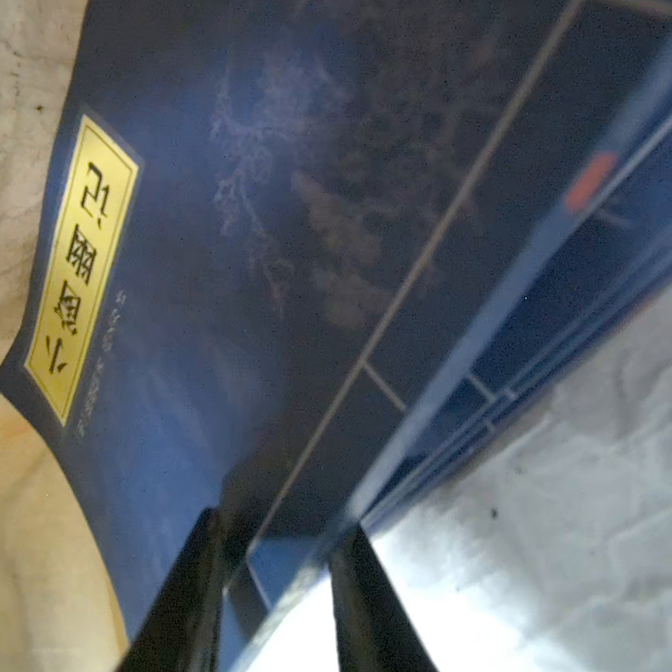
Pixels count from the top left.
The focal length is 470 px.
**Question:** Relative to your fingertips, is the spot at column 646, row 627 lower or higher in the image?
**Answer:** lower

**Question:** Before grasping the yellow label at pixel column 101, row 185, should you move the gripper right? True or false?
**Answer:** false

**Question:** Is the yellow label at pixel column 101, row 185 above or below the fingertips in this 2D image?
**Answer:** above

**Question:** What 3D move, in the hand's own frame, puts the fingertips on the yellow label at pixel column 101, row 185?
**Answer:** left: 52 mm, up: 50 mm, forward: 68 mm

